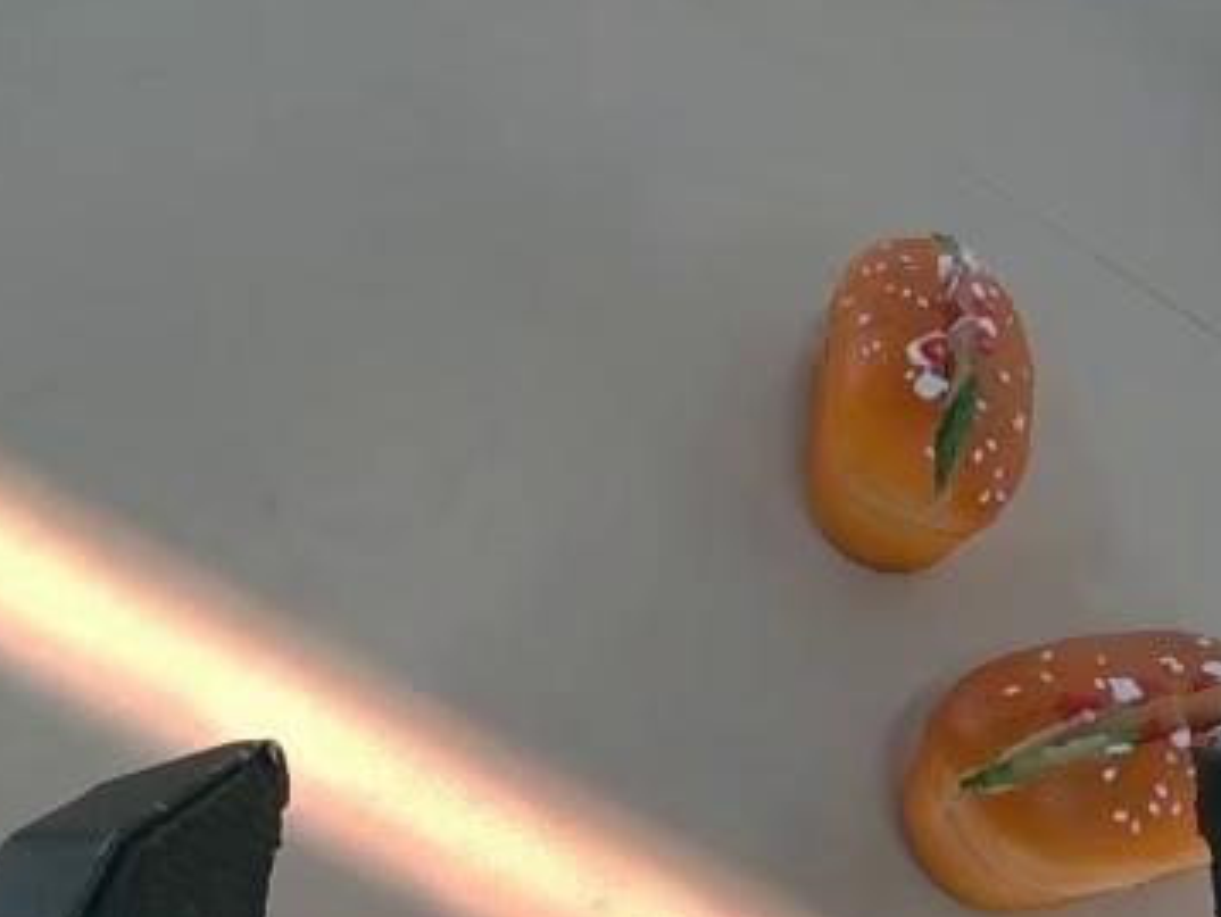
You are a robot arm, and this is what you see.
[INFO] the orange snack seen at (922, 400) width estimate: 4.1 cm
[INFO] depth of the orange snack seen at (922, 400): 25.0 cm
